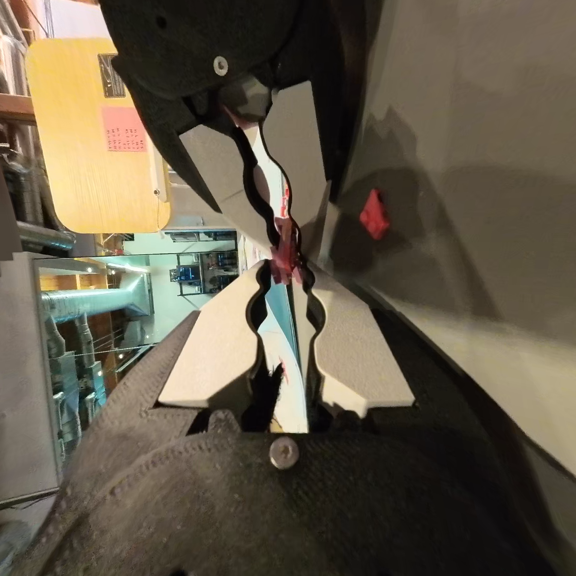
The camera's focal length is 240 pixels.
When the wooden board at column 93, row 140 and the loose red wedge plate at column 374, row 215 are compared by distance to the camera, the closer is the loose red wedge plate.
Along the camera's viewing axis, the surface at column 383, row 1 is 9.6 centimetres out.
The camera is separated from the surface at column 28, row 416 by 230.0 centimetres.
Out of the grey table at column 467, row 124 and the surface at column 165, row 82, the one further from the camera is the surface at column 165, row 82.
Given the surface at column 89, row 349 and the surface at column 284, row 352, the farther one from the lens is the surface at column 89, row 349.
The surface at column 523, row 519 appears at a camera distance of 6.2 centimetres.
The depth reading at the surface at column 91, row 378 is 376.0 centimetres.
